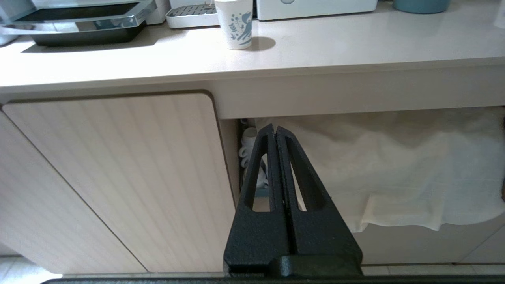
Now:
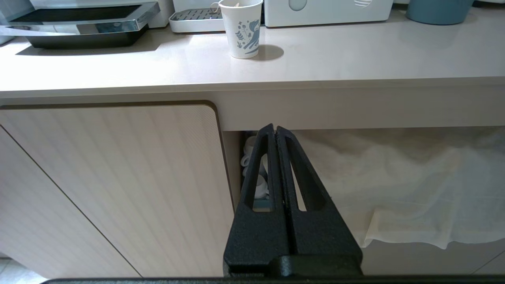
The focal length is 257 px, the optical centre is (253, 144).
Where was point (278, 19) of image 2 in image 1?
[270, 13]
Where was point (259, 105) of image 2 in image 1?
[253, 93]
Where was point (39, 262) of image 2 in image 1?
[46, 257]
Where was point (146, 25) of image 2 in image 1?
[144, 22]
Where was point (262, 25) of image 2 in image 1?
[255, 19]
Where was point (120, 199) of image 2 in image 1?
[123, 190]
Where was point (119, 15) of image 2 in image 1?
[118, 13]
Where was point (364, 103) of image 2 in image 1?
[352, 87]
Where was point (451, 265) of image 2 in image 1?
[446, 248]
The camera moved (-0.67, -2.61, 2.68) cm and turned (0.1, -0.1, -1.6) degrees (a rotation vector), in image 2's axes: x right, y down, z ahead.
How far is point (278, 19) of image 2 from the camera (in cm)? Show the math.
Match in image 1: (270, 13)
Lens distortion: small
Without the rotation = (270, 13) rotated by (-0.1, 0.1, 1.6) degrees = (274, 14)
Shift in y = 14 - 19 = -5 px, too small to triangulate
Estimated depth: about 56.3 cm
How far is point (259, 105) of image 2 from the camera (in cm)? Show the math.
Match in image 1: (253, 93)
Lens distortion: small
Without the rotation = (253, 93) rotated by (-0.1, 0.1, 1.6) degrees = (255, 93)
Shift in y = 93 - 105 = -12 px
Pixels from centre = 93 - 144 = -51 px
Depth = (focal length * move down - pixels from centre * move ahead) / shift = (257 * (-2.61) - (-51) * 2.68) / (-12) = (-670.77 - (-136.68)) / (-12) = -534.09 / (-12) = 44.5 cm
